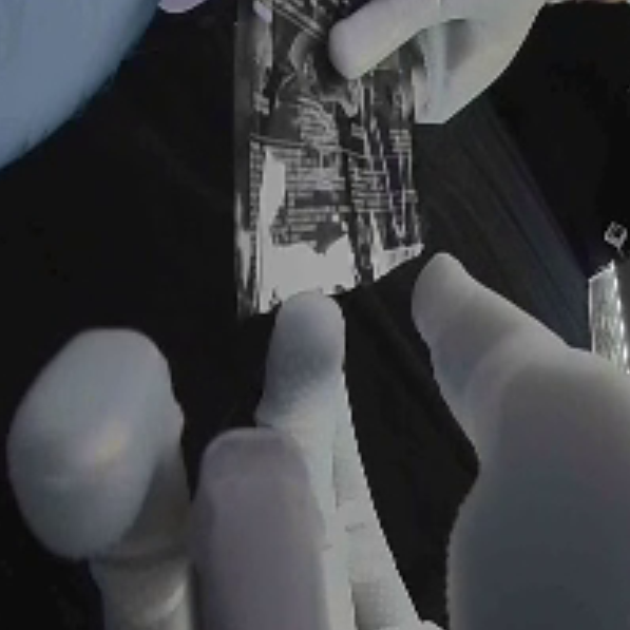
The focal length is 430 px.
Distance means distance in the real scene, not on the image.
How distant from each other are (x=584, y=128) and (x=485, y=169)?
44.27 inches

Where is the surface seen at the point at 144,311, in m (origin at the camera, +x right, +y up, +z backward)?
(-0.292, 0.013, -0.721)

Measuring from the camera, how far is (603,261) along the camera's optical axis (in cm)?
264.2

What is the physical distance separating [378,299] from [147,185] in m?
0.60

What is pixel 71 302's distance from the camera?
650 millimetres

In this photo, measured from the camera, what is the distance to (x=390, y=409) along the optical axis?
99.4 centimetres

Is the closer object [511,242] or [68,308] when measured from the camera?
[68,308]

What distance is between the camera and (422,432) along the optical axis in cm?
103.6

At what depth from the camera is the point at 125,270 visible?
28.72 inches

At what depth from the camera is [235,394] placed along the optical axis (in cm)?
76.8

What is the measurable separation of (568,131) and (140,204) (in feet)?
9.19

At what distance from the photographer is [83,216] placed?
71.7cm

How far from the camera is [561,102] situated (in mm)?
2512

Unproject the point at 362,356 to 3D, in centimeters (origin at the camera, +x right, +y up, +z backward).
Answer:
(11.1, -7.7, -100.3)

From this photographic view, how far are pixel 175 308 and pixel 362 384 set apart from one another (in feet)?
1.43
